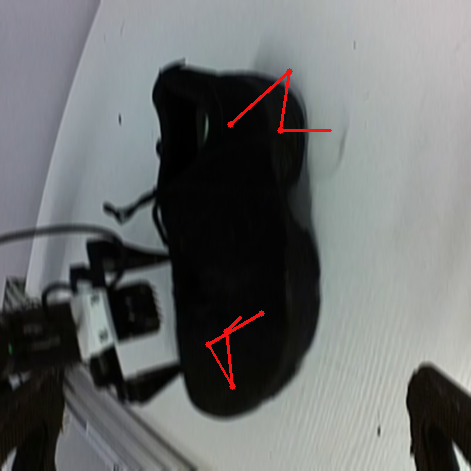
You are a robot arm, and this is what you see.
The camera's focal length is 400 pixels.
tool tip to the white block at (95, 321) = 0.171m
